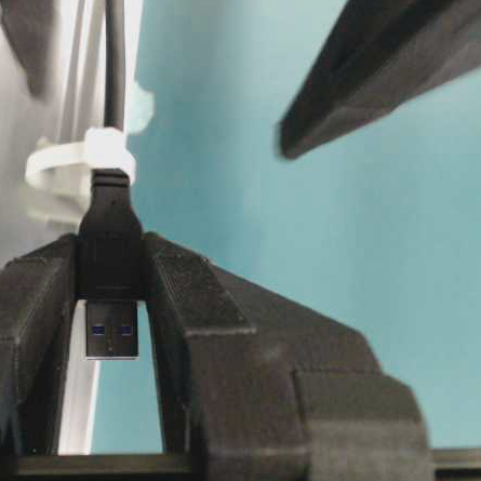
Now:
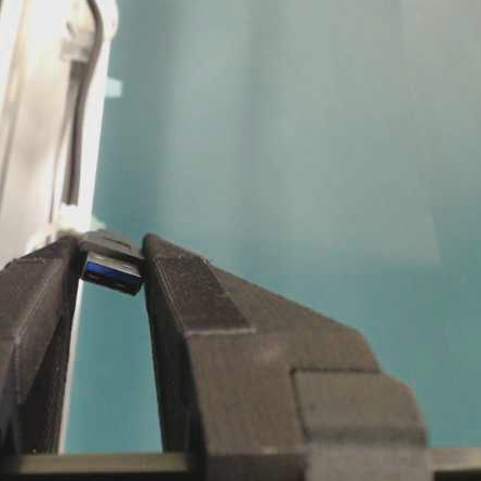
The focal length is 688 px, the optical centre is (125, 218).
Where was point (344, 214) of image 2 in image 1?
out of view
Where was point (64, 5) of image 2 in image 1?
out of view
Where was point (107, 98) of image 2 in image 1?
out of view
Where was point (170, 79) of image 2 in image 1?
out of view
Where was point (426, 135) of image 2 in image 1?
out of view
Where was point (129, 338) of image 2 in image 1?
hidden
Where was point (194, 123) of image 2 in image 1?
out of view
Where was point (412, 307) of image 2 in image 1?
out of view
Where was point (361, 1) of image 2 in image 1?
out of view
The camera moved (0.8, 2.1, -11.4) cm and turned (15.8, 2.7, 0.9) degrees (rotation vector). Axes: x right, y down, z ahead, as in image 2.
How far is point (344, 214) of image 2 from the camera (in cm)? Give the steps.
In image 1: out of view, so can't triangulate
Depth ≈ 37.2 cm
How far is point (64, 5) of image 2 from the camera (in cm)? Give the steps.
In image 1: out of view, so can't triangulate
Depth ≈ 38.6 cm
